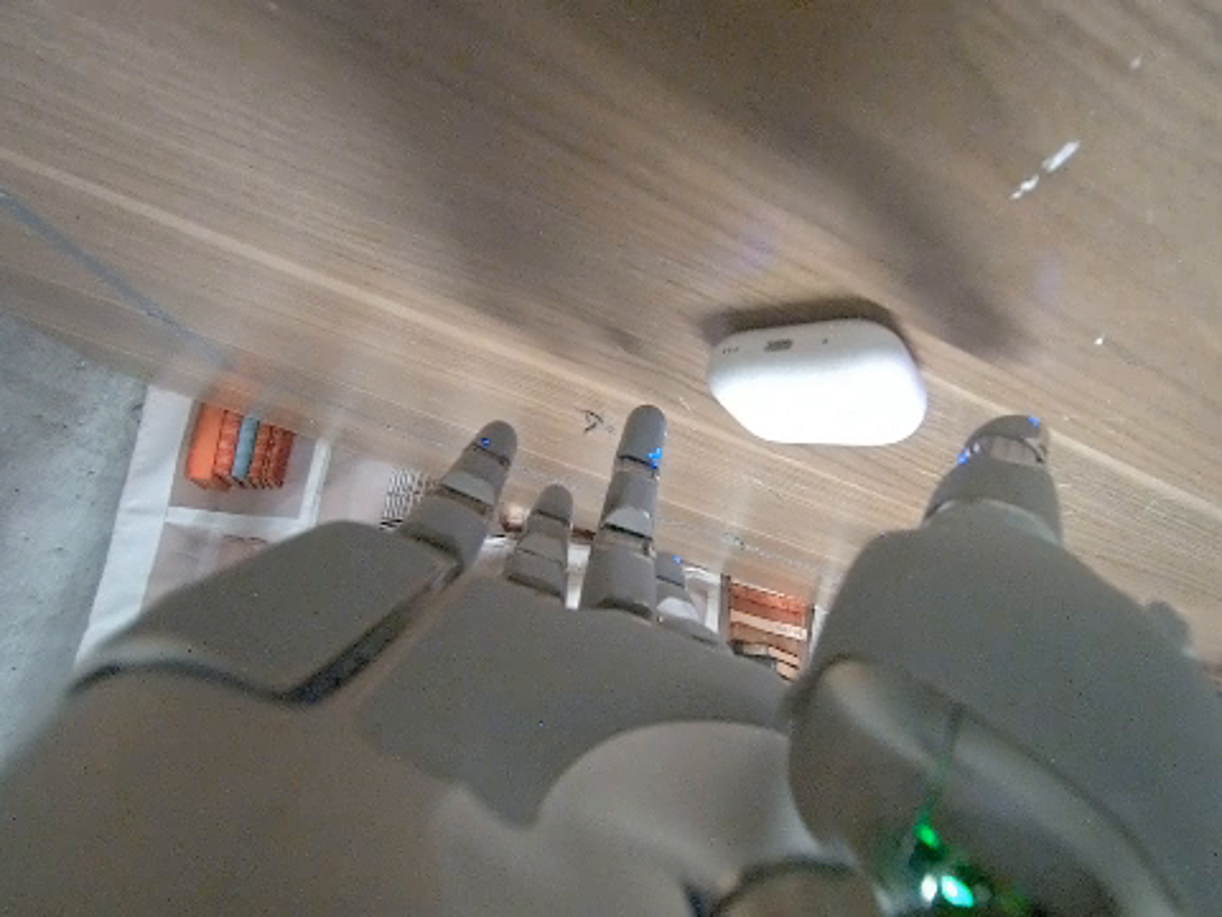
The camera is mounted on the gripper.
Query: So how far away from us is the case in this picture? Tell me briefly.
Result: About 151 millimetres.
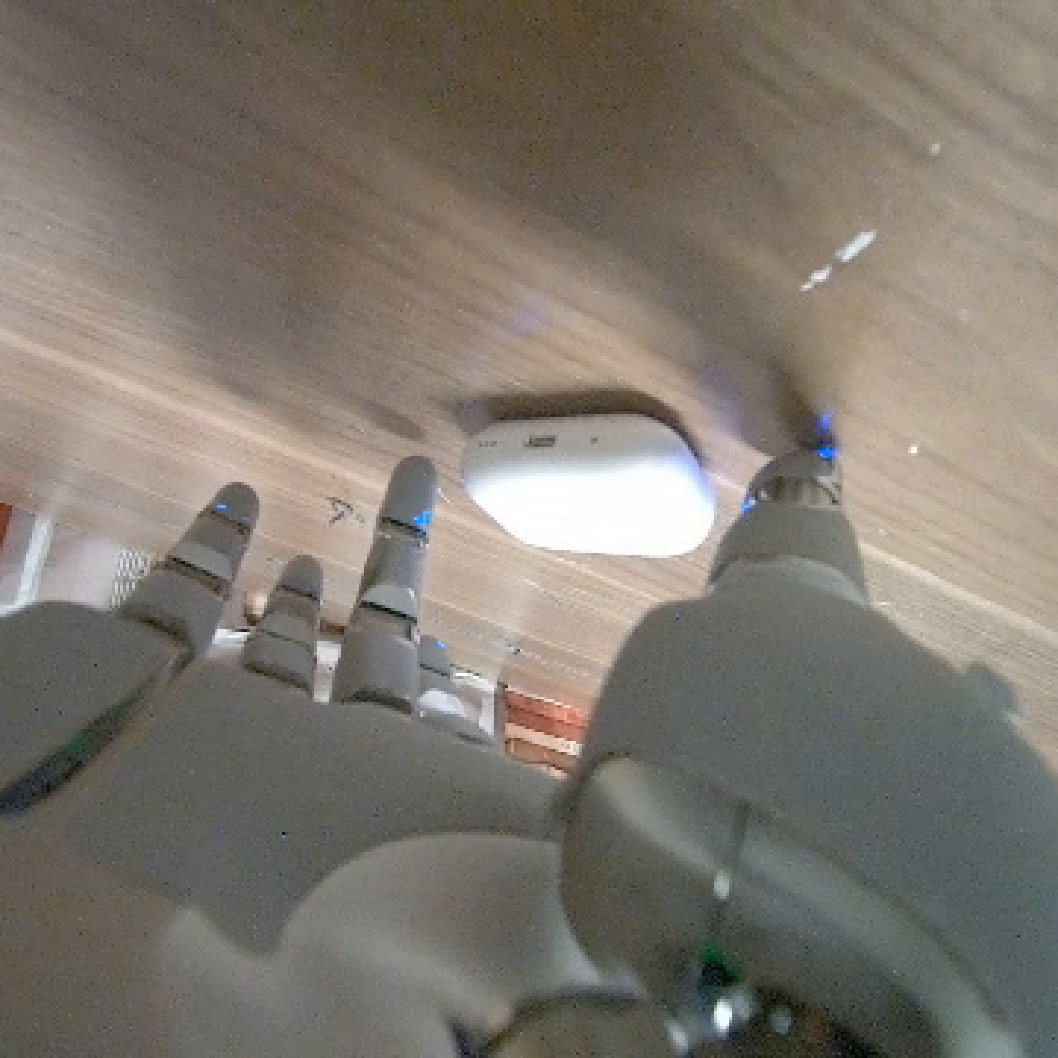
Query: So how far away from us is the case in this picture? Tell me briefly.
Result: About 149 millimetres.
